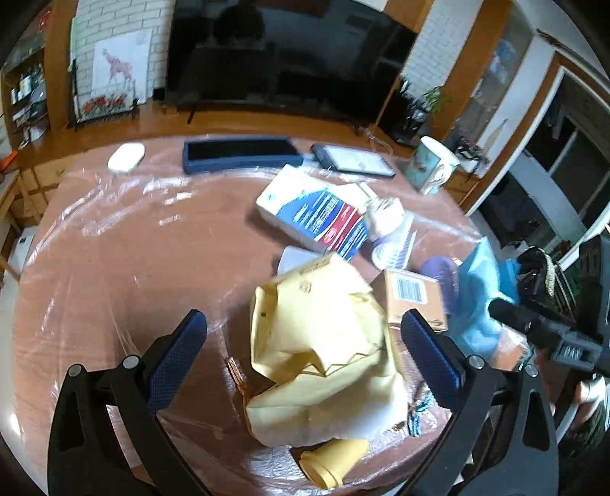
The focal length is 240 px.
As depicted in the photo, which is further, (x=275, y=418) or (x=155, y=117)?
(x=155, y=117)

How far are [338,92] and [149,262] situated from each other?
1.317 m

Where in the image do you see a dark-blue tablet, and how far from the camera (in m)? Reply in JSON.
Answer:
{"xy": [239, 152], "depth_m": 0.279}

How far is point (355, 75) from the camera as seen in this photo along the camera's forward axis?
100.6cm

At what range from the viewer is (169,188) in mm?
232

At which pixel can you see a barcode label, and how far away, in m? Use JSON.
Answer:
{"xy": [412, 293], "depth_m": 0.160}

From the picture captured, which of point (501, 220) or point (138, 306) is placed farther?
point (501, 220)

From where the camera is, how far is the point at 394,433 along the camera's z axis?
0.142m

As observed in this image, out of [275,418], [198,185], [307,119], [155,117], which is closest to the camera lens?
[275,418]

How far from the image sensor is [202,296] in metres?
0.176

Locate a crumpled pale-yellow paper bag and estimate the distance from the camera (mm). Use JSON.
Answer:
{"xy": [324, 343], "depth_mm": 101}

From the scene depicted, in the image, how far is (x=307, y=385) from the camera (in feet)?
0.309

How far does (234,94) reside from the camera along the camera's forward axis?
951 mm

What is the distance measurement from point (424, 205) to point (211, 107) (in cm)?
121.5

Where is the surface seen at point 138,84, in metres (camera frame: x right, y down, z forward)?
(-0.983, -0.992, 0.879)

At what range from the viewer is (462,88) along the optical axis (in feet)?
4.192

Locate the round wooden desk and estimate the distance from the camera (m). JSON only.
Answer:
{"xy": [152, 267], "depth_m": 0.176}

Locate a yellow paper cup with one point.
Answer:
(331, 461)

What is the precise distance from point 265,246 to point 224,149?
0.152m

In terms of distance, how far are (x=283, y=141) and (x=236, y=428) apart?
1.142 ft

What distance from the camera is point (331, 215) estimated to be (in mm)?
197

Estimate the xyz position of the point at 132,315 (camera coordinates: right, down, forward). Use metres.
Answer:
(-0.136, 0.053, 0.146)
